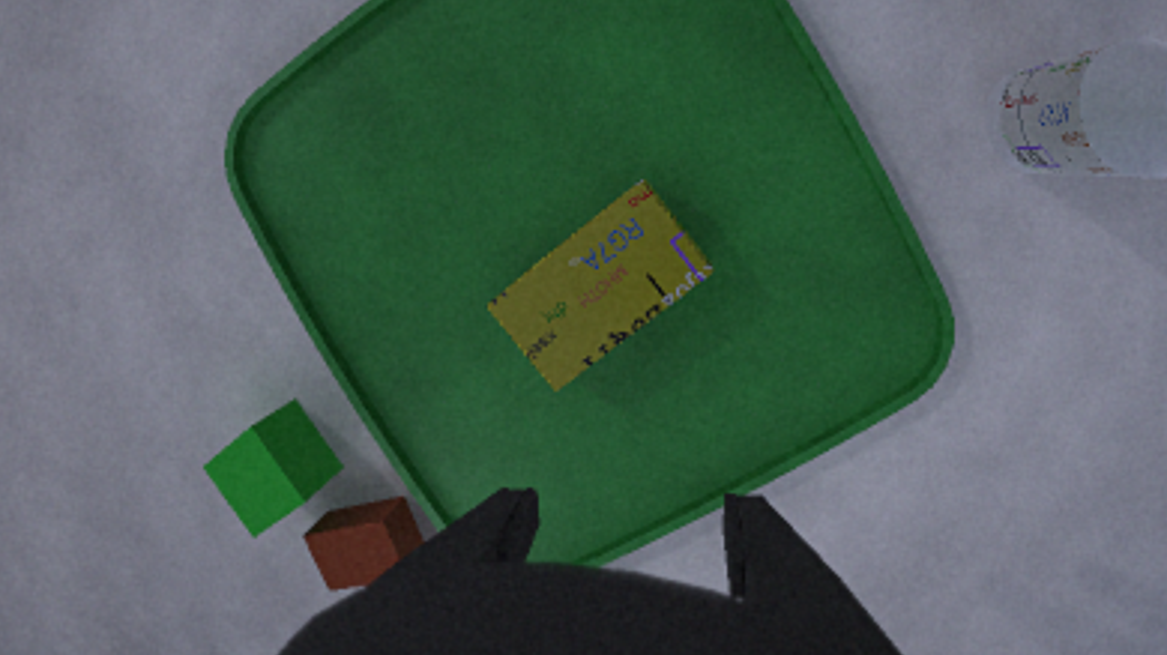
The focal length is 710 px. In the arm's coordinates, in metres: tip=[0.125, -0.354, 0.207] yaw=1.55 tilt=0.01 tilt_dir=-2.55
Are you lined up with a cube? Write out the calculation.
Cube: pixel (273, 468)
Where the gripper would land: (657, 347)
Error right in the picture ≈ -0.160 m
Error up in the picture ≈ -0.047 m
Picture right, in the arm's axes = (cos(yaw), sin(yaw)) = (cos(1.55), sin(1.55)) = (0.021, 1.000)
Picture up, in the arm's axes = (-sin(yaw), cos(yaw)) = (-1.000, 0.021)
Move = error right × picture right + error up × picture up = -0.160 × (0.021, 1.000) + (-0.047) × (-1.000, 0.021) = (0.044, -0.161) m
Target = tip + move = (0.125, -0.354) + (0.044, -0.161) = (0.169, -0.515) m
Length of the move = √(0.044² + (-0.161)²) = 0.167 m
Lined up (within 0.02 m)? 0.167 ≥ 0.02, so no
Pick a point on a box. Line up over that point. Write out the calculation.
Box: pixel (599, 285)
Where the gripper would land: (657, 347)
Error right in the picture ≈ -0.020 m
Error up in the picture ≈ 0.028 m
Picture right, in the arm's axes = (cos(yaw), sin(yaw)) = (cos(1.55), sin(1.55)) = (0.021, 1.000)
Picture up, in the arm's axes = (-sin(yaw), cos(yaw)) = (-1.000, 0.021)
Move = error right × picture right + error up × picture up = -0.020 × (0.021, 1.000) + 0.028 × (-1.000, 0.021) = (-0.028, -0.019) m
Target = tip + move = (0.125, -0.354) + (-0.028, -0.019) = (0.097, -0.373) m
Length of the move = √((-0.028)² + (-0.019)²) = 0.034 m
Lined up already (within 0.02 m)? 0.034 ≥ 0.02, so no
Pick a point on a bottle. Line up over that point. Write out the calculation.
Bottle: pixel (1129, 109)
Where the gripper would land: (657, 347)
Error right in the picture ≈ 0.139 m
Error up in the picture ≈ 0.095 m
Picture right, in the arm's axes = (cos(yaw), sin(yaw)) = (cos(1.55), sin(1.55)) = (0.021, 1.000)
Picture up, in the arm's axes = (-sin(yaw), cos(yaw)) = (-1.000, 0.021)
Move = error right × picture right + error up × picture up = 0.139 × (0.021, 1.000) + 0.095 × (-1.000, 0.021) = (-0.092, 0.141) m
Target = tip + move = (0.125, -0.354) + (-0.092, 0.141) = (0.033, -0.213) m
Length of the move = √((-0.092)² + 0.141²) = 0.168 m
Lined up already (within 0.02 m)? 0.168 ≥ 0.02, so no
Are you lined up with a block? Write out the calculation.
Block: pixel (363, 542)
Where the gripper would land: (657, 347)
Error right in the picture ≈ -0.127 m
Error up in the picture ≈ -0.086 m
Picture right, in the arm's axes = (cos(yaw), sin(yaw)) = (cos(1.55), sin(1.55)) = (0.021, 1.000)
Picture up, in the arm's axes = (-sin(yaw), cos(yaw)) = (-1.000, 0.021)
Move = error right × picture right + error up × picture up = -0.127 × (0.021, 1.000) + (-0.086) × (-1.000, 0.021) = (0.083, -0.129) m
Target = tip + move = (0.125, -0.354) + (0.083, -0.129) = (0.208, -0.483) m
Length of the move = √(0.083² + (-0.129)²) = 0.153 m
Lined up (within 0.02 m)? 0.153 ≥ 0.02, so no
